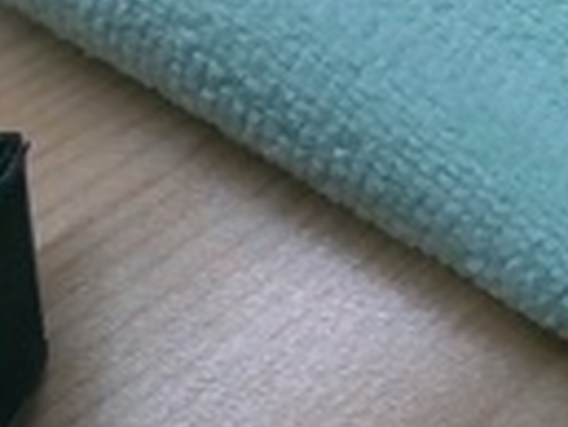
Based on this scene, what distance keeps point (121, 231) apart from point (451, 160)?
0.04 metres

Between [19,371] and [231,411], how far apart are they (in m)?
0.02

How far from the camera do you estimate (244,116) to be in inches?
3.86

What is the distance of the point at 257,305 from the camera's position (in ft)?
0.34

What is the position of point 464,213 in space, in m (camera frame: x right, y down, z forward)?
(0.018, 0.000, 0.091)

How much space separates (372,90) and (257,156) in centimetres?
1.7

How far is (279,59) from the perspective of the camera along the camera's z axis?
0.10 metres

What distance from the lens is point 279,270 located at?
105mm

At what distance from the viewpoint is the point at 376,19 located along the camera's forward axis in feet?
0.32

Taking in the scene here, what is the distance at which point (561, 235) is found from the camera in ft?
0.29

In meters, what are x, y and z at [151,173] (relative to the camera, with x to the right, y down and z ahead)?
(-0.015, -0.005, 0.111)

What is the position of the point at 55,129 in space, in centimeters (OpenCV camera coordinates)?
(-2.6, -1.0, 11.4)

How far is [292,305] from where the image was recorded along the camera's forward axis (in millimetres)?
103

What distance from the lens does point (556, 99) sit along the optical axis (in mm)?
97

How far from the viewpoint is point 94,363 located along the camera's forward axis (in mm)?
102

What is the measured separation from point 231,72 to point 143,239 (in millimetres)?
23

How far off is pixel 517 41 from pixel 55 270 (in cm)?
5.6

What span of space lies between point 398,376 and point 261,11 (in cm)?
4.0
